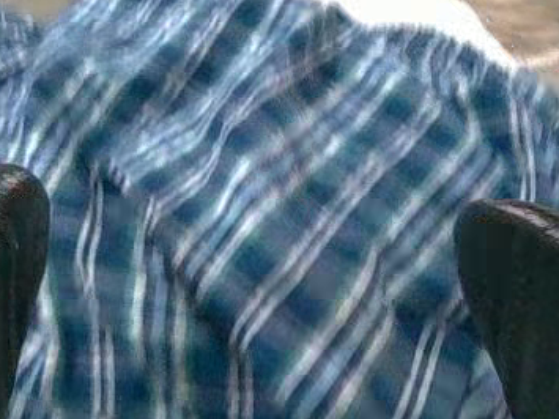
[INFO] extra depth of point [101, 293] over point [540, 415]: 7.7 centimetres.
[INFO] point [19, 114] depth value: 19.5 centimetres.
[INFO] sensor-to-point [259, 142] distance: 17.1 centimetres.
